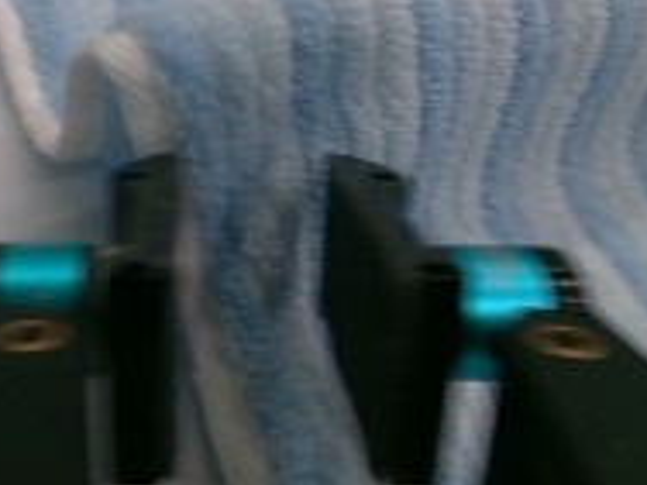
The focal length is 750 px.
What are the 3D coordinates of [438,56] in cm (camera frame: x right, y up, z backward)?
(1.6, 2.7, -11.2)

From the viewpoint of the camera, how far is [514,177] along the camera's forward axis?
0.134m

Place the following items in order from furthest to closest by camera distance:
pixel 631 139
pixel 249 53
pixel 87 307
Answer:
pixel 631 139 > pixel 249 53 > pixel 87 307

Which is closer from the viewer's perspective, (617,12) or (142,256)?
(142,256)

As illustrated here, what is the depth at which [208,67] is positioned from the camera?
9.2 centimetres

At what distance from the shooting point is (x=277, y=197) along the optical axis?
104 millimetres

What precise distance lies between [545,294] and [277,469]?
36mm

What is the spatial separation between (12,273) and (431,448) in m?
0.048

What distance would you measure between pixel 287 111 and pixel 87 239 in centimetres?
3.5

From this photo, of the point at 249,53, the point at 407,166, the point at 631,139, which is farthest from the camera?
the point at 631,139

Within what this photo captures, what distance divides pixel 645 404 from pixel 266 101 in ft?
0.179

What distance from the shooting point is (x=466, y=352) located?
81 millimetres

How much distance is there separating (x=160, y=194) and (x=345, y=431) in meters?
0.037

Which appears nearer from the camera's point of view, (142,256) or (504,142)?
(142,256)

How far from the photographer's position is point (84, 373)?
6.2 cm

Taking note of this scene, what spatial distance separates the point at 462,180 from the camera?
12.8cm

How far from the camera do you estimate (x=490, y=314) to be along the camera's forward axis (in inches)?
3.13

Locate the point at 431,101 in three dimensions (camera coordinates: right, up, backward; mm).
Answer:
(16, 21, -115)

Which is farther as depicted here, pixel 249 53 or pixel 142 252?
pixel 249 53

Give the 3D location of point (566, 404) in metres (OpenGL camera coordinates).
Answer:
(0.019, -0.013, -0.068)

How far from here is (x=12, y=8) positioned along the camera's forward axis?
119 mm

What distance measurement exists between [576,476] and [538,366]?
0.037ft

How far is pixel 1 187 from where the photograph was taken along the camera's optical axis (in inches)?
4.53
